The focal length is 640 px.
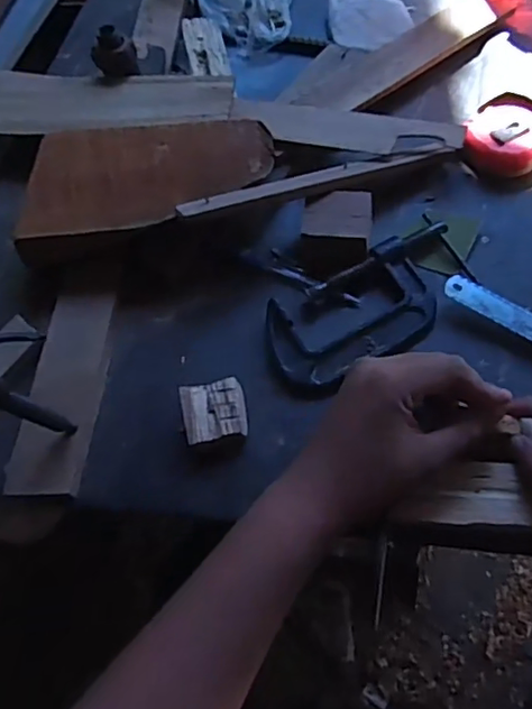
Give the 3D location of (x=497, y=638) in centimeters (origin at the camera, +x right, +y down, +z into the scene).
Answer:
(37.0, 44.6, 101.2)

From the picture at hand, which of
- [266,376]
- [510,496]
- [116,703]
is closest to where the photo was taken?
[116,703]

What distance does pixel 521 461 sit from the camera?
0.392 m

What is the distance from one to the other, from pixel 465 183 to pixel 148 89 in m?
0.298

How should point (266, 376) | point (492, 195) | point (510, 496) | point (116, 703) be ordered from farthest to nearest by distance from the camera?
point (492, 195)
point (266, 376)
point (510, 496)
point (116, 703)

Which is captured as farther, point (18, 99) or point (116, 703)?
point (18, 99)

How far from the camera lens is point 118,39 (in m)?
0.573

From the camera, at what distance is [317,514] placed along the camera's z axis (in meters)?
0.366

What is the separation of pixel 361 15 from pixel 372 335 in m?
0.378

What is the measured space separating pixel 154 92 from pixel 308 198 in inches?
7.43

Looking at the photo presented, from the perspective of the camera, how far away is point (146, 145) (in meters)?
0.520

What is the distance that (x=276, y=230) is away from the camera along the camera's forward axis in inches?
20.57

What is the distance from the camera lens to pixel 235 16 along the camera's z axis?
650mm

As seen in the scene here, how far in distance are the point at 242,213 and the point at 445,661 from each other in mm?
813

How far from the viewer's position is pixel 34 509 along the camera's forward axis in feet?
1.483

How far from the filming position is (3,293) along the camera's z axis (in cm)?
53.8

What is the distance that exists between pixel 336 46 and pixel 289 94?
8.8 cm

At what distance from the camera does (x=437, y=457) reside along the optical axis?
0.367 m

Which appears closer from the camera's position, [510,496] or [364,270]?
[510,496]

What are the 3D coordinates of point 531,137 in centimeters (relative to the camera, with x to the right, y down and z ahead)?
(22.8, -18.7, 51.0)

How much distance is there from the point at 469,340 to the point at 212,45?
38.9 cm

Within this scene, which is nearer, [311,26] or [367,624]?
[311,26]

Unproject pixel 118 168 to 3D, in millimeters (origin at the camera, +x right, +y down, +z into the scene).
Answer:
(-115, -150, 516)
